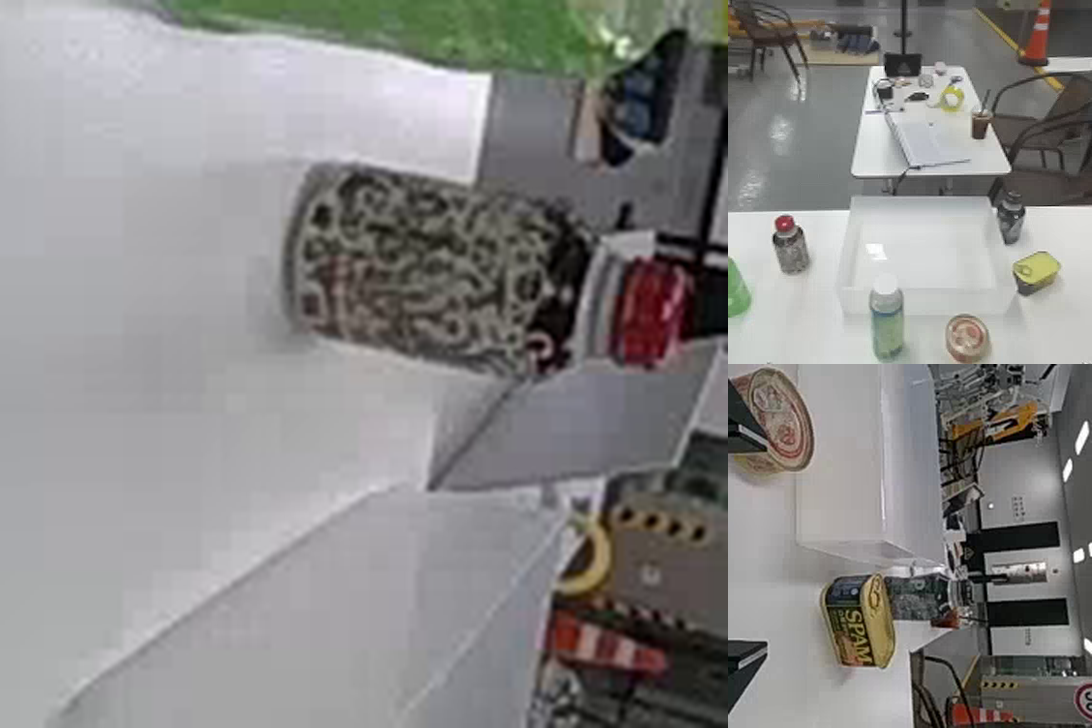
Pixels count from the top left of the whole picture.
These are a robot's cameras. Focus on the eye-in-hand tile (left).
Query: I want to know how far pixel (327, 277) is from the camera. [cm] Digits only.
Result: 36.9
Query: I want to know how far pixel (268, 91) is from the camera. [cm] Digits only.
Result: 34.5
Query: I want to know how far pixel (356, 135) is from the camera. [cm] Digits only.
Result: 41.0
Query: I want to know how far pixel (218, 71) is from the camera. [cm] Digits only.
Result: 31.6
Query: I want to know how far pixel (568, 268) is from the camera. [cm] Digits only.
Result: 34.3
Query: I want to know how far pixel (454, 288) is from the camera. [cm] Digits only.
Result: 35.1
